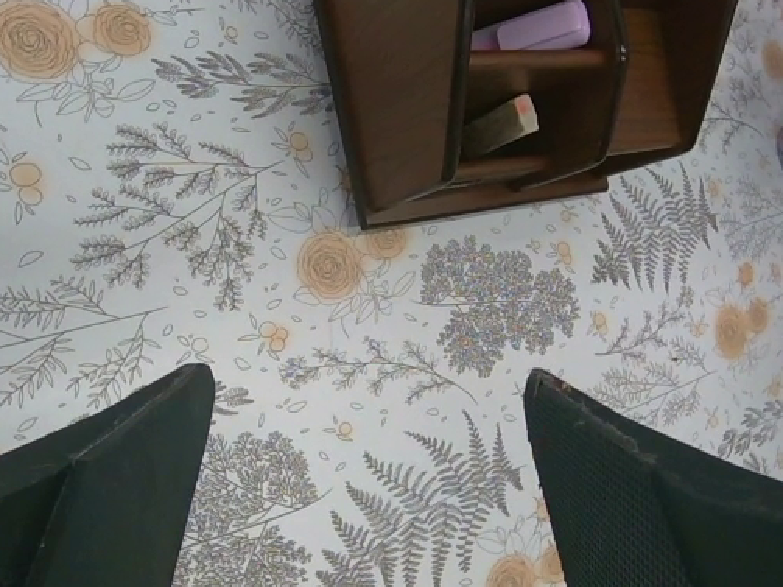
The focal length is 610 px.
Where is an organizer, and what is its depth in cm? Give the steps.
Pixel: (621, 101)
Endpoints: (332, 82), (729, 26)
Apparent span = sqrt((729 - 332)^2 + (82 - 26)^2) = 401 px
Real span ≈ 21.8 cm
Depth = focal length * real span / apparent span = 610 * 21.8 / 401 = 33.2 cm
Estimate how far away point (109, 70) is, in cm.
30.1
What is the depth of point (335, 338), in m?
0.35
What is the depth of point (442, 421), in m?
0.38
